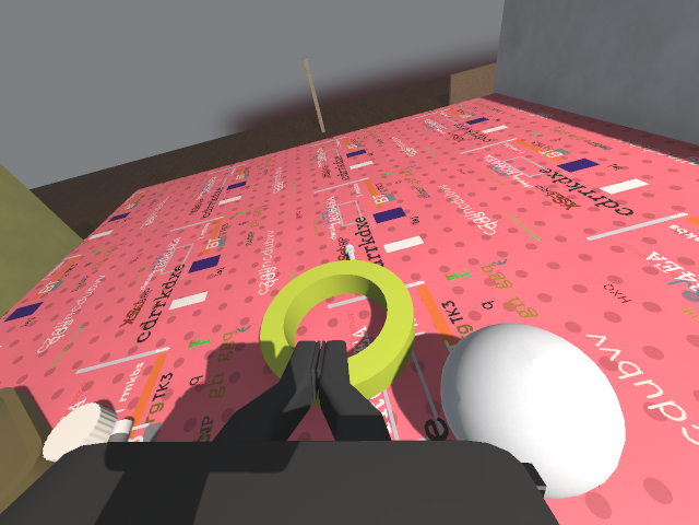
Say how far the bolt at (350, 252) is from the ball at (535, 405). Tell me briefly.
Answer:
approx 7.6 inches
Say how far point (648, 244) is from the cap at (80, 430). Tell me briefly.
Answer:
approx 16.8 inches
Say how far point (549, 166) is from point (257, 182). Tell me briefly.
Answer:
approx 17.3 inches
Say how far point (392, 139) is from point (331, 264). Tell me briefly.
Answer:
approx 14.5 inches
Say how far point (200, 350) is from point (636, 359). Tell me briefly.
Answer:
approx 11.6 inches
